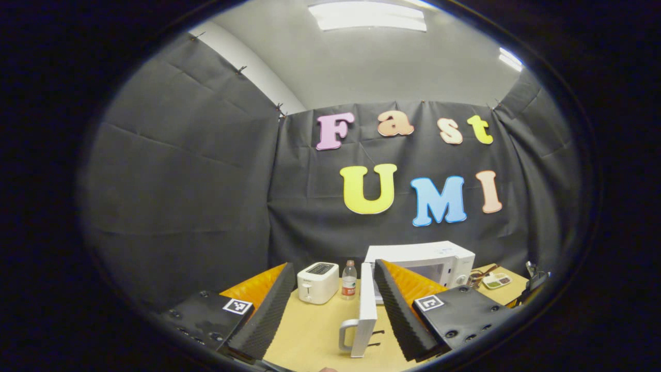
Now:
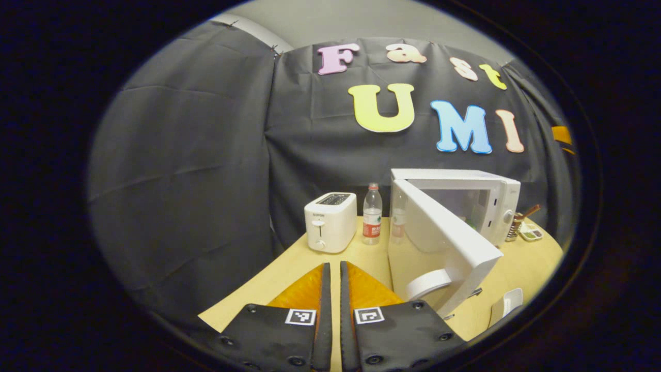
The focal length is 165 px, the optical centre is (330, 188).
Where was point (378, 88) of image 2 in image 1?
[365, 169]
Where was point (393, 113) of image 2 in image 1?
[376, 196]
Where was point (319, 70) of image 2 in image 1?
[317, 145]
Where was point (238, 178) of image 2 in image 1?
[244, 241]
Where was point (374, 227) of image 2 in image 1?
[349, 289]
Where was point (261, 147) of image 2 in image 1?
[264, 216]
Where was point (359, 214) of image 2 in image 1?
[340, 279]
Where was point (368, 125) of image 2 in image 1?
[354, 208]
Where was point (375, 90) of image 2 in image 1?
[363, 172]
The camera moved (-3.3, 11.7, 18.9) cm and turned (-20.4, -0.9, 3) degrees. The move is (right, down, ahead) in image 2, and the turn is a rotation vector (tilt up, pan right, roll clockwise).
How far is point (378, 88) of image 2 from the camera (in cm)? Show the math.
Match in image 1: (365, 169)
Lens distortion: too large to triangulate
Depth ≈ 69.1 cm
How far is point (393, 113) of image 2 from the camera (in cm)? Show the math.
Match in image 1: (376, 196)
Lens distortion: too large to triangulate
Depth ≈ 70.2 cm
